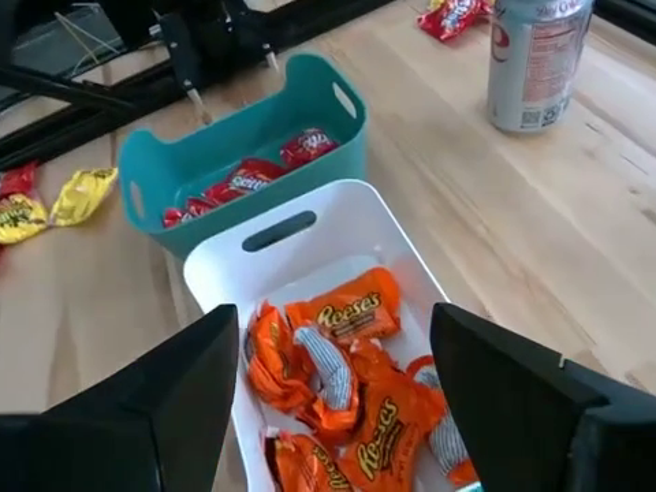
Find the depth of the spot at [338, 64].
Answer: 52.3cm.
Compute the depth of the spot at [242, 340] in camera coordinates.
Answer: 31.3cm.
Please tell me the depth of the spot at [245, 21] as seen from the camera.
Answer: 54.2cm.
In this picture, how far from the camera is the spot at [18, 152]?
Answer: 54.8cm.
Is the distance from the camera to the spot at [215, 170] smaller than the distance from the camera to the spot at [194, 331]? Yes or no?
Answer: No.
